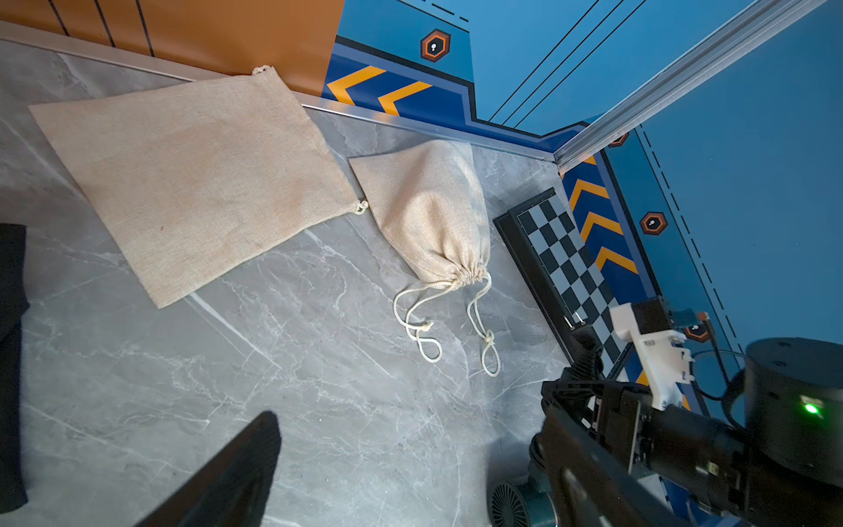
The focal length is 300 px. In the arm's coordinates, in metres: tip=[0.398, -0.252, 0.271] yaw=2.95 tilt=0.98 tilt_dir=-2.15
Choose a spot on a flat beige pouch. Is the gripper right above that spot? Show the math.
Flat beige pouch: pixel (192, 177)
Going straight down, the gripper lands at: (291, 405)
Error right in the picture ≈ -0.134 m
Error up in the picture ≈ 0.213 m
Picture right, in the arm's axes = (cos(yaw), sin(yaw)) = (cos(2.95), sin(2.95)) = (-0.982, 0.190)
Picture up, in the arm's axes = (-sin(yaw), cos(yaw)) = (-0.190, -0.982)
Move = error right × picture right + error up × picture up = -0.134 × (-0.982, 0.190) + 0.213 × (-0.190, -0.982) = (0.091, -0.235) m
Target = tip + move = (0.398, -0.252) + (0.091, -0.235) = (0.489, -0.487) m
Distance to move = √(0.091² + (-0.235)²) = 0.252 m
Lined up (within 0.02 m)? 0.252 ≥ 0.02, so no
